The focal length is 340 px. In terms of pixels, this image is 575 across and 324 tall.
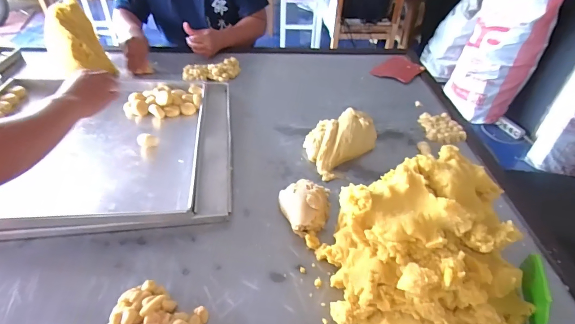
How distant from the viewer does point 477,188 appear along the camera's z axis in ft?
1.722

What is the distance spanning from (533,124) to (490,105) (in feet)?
0.816

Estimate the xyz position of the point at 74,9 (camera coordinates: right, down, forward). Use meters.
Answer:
(-0.619, -0.443, 0.987)

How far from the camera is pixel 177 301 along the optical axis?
1.800ft

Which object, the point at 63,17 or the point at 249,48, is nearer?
the point at 63,17

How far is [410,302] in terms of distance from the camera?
466 mm

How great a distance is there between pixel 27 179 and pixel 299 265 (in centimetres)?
75.7

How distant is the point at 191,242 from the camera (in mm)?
627

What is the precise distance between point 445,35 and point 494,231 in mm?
2146

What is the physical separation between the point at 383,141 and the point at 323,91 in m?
0.275

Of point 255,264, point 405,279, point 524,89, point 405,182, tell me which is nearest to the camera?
point 405,279

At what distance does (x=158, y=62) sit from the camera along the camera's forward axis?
45.57 inches

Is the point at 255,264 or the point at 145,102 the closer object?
the point at 255,264

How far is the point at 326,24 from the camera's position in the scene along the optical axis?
8.268 feet

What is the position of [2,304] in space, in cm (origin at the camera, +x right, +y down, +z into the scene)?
(-44.9, 22.5, 53.7)

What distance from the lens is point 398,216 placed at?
1.628 ft

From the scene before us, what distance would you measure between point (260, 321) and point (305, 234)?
0.177 m

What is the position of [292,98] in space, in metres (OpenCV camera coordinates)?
(0.014, -0.190, 1.026)

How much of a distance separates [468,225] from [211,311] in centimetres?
40.5

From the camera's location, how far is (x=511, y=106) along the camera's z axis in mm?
2077

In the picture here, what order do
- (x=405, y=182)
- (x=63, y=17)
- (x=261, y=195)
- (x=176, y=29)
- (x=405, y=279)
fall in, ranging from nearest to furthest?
(x=405, y=279) < (x=405, y=182) < (x=261, y=195) < (x=63, y=17) < (x=176, y=29)

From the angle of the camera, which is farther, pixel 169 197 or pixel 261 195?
pixel 261 195

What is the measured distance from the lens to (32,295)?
21.83 inches
